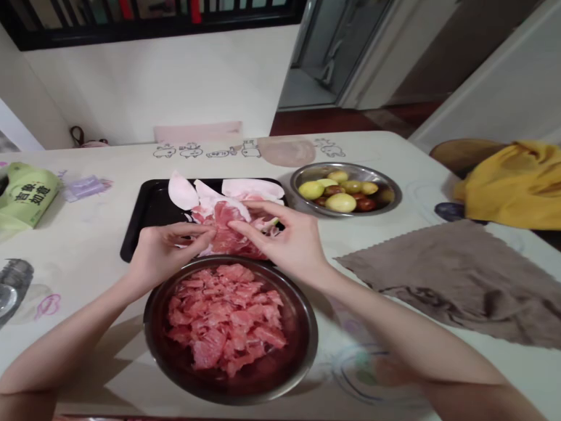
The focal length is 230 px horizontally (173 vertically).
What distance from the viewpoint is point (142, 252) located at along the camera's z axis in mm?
222

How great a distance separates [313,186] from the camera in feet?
1.746

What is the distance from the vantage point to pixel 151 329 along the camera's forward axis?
0.247 metres

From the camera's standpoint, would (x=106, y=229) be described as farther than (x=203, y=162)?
No

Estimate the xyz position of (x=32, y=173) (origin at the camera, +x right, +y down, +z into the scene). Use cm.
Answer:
(-56.9, -12.6, 38.0)

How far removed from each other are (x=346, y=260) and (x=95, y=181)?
60.4 cm

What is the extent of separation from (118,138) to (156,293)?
46.26 inches

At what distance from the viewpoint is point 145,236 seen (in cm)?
22.3

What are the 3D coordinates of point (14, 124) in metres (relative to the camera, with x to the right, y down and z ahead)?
(-0.895, -0.421, 0.541)

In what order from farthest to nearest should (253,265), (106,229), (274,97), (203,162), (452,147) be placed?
(274,97)
(452,147)
(203,162)
(106,229)
(253,265)

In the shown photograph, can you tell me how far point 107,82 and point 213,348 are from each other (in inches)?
47.99

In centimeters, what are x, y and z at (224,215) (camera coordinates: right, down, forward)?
(-6.3, 0.8, 26.6)

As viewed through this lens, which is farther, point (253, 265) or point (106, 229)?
point (106, 229)

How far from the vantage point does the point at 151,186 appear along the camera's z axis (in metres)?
0.469

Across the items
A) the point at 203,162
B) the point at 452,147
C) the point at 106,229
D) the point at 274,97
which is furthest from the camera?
the point at 274,97

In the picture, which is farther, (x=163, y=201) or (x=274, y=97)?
(x=274, y=97)

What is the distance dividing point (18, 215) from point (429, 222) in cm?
85.6

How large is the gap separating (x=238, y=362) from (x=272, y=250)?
19.8cm

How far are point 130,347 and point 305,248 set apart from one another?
1.035 feet

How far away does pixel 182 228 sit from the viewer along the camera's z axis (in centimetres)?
25.1

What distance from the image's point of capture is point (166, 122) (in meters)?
1.026

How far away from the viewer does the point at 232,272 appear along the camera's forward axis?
0.346 metres

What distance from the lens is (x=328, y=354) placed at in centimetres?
35.5
